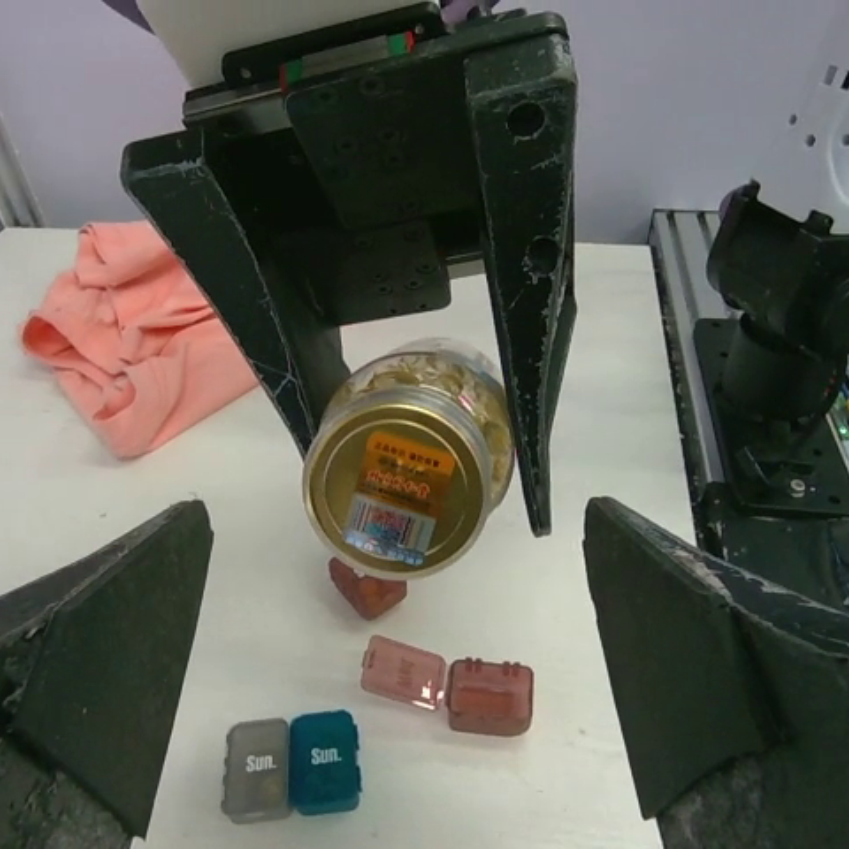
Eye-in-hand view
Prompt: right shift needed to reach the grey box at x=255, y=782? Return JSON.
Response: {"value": false}

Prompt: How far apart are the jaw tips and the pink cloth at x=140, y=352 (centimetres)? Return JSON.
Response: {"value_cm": 42.5}

